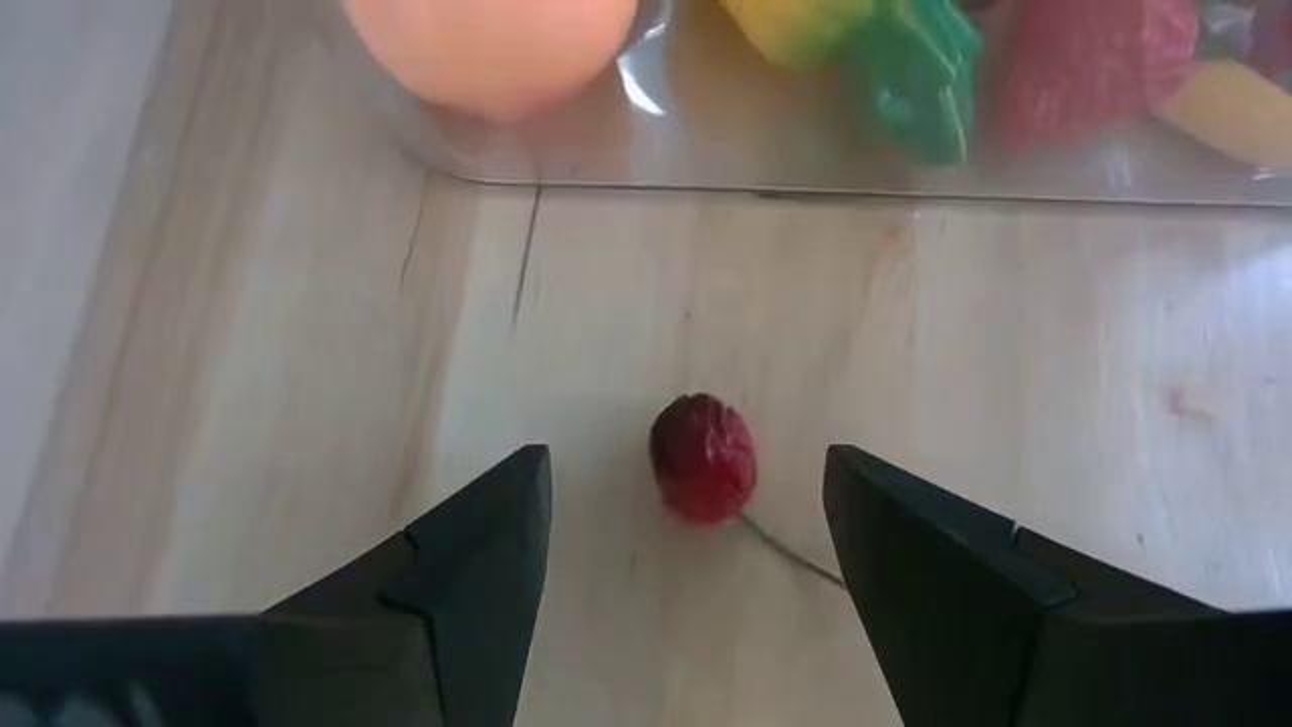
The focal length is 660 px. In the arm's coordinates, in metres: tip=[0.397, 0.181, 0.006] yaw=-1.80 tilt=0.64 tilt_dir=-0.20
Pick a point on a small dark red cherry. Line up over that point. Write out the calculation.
Small dark red cherry: pixel (703, 455)
Going straight down, the gripper lands at: (705, 471)
Gap right in the picture ≈ 0.000 m
Gap up in the picture ≈ 0.002 m
Picture right, in the arm's axes = (cos(yaw), sin(yaw)) = (cos(-1.80), sin(-1.80)) = (-0.227, -0.974)
Picture up, in the arm's axes = (-sin(yaw), cos(yaw)) = (0.974, -0.227)
Move = gap right × picture right + gap up × picture up = 0.000 × (-0.227, -0.974) + 0.002 × (0.974, -0.227) = (0.002, 0.000) m
Target = tip + move = (0.397, 0.181) + (0.002, 0.000) = (0.399, 0.181) m
Distance to move = √(0.002² + 0.000²) = 0.002 m
Lined up before the move (within 0.02 m)? 0.002 < 0.02, so yes
